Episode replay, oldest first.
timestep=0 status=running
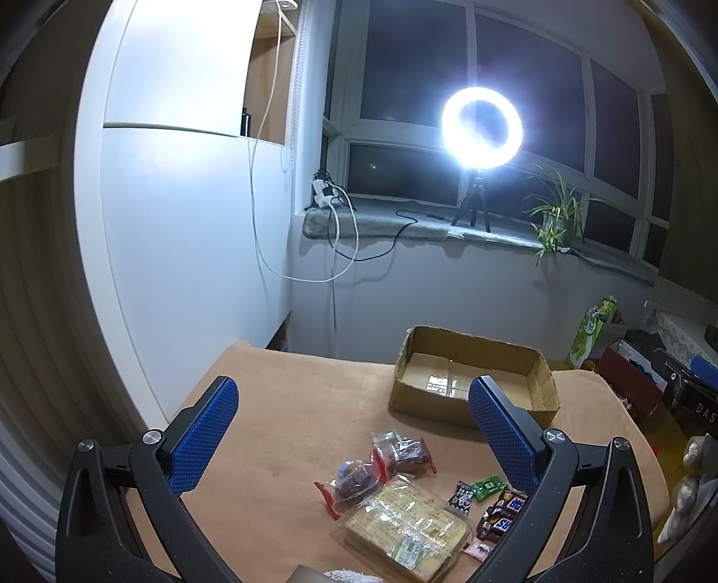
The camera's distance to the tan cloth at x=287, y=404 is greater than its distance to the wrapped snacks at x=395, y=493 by 15.6 centimetres.
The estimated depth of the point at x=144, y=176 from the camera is 22.6 centimetres.
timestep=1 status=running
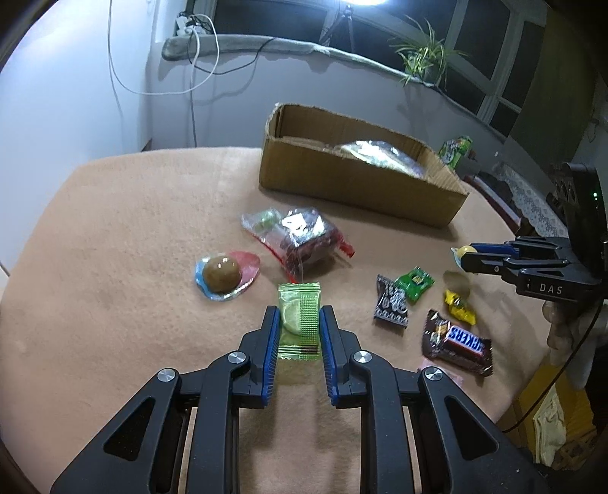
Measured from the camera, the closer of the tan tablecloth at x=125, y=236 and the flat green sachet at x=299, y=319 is the flat green sachet.
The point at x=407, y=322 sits 16.1 centimetres from the camera.
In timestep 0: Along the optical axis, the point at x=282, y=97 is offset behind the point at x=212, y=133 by 28.0 centimetres.
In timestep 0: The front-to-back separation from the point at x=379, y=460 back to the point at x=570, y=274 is 47.8 centimetres.
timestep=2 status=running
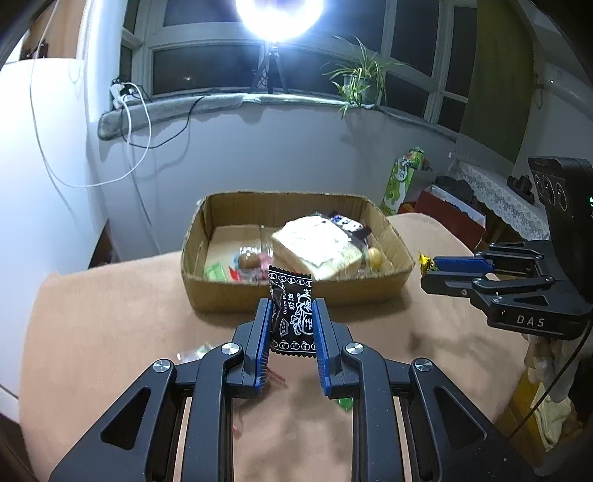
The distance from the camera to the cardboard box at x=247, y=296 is 21.4 centimetres.
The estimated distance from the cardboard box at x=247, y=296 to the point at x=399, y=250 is 19.7 centimetres.
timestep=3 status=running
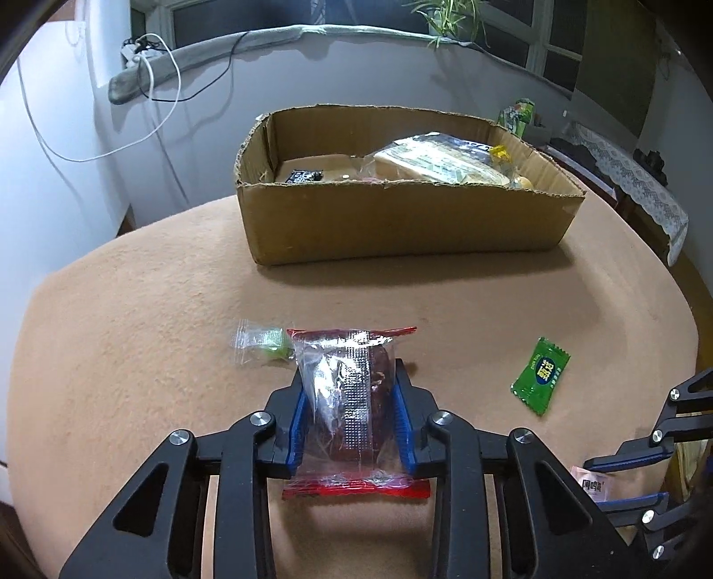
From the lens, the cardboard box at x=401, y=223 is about 15.1 centimetres away.
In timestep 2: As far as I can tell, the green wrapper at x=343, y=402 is 16.9 centimetres from the camera.
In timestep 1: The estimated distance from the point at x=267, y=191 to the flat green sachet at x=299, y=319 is 17.0 centimetres.
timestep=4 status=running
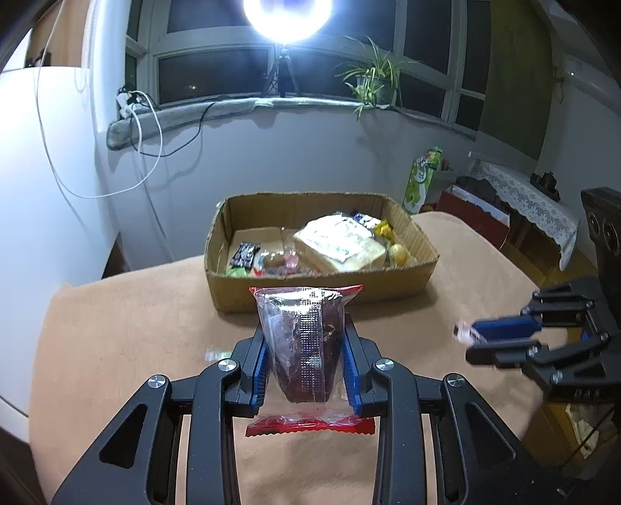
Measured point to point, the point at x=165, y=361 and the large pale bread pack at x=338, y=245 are 23.9 centimetres apart.
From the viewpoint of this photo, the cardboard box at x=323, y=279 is 21.9 centimetres away.
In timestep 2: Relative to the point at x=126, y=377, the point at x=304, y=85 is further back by 105.4 centimetres.
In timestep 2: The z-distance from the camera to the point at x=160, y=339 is 20.1 centimetres.
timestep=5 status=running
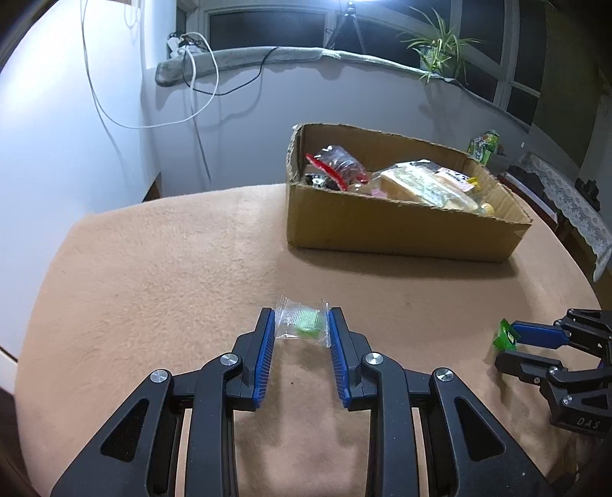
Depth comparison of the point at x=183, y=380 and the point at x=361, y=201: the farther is the point at x=361, y=201.
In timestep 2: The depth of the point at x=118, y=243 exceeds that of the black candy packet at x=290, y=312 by 50.8 centimetres.
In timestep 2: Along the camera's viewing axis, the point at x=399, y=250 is 27.5 centimetres out.
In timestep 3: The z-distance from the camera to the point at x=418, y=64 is 49.2 centimetres.
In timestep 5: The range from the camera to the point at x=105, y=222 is 21.4 centimetres.
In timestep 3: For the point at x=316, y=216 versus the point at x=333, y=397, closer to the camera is the point at x=333, y=397.
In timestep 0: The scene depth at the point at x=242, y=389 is 39.2 centimetres.
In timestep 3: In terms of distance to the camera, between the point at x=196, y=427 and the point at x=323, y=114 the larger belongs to the point at x=323, y=114.
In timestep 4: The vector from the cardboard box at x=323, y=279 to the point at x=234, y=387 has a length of 15.6 centimetres.
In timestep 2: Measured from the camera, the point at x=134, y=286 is 24.6 centimetres away.
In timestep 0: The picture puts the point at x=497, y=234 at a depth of 75.8 centimetres.
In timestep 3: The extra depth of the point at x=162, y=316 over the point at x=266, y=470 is 8.1 centimetres.
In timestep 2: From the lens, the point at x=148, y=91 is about 86.7 centimetres away.
